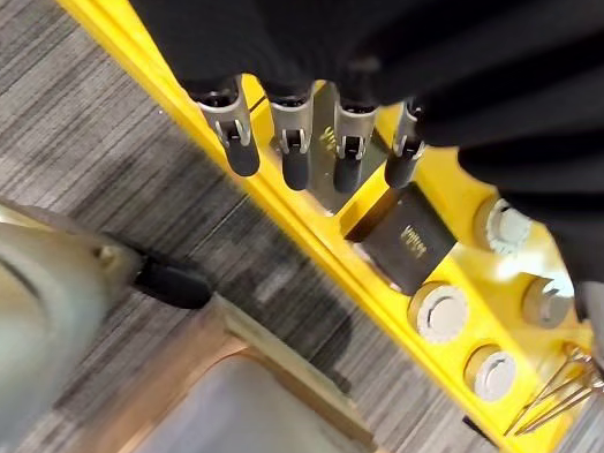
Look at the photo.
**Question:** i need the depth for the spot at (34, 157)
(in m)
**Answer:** roughly 0.652 m

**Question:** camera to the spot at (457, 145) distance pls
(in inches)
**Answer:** roughly 2.7 in

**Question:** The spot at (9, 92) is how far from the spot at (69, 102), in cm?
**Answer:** roughly 8.8 cm

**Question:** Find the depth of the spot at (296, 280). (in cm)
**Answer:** roughly 76.6 cm

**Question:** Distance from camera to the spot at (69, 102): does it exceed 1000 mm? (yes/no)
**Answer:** no

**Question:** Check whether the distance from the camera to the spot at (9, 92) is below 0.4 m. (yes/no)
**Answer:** no

